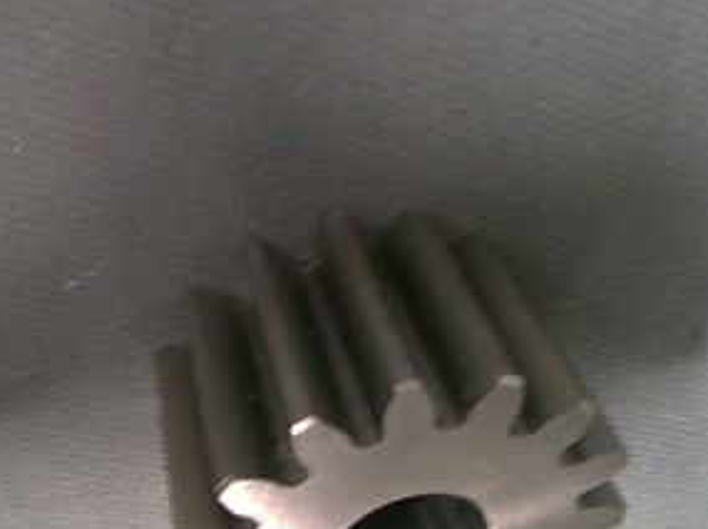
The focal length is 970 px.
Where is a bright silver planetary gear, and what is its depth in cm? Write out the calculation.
Position in the image: (391, 458)
Endpoints: (169, 479), (595, 408)
Size in the image = sqrt((595 - 169)**2 + (479 - 408)**2) = 432 px
Real size ~ 3.7 cm
Depth = focal length * real size / size in the image = 970 * 3.7 / 432 = 8.3 cm
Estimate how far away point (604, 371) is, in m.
0.112
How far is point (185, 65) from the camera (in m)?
0.082
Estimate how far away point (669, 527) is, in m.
0.132
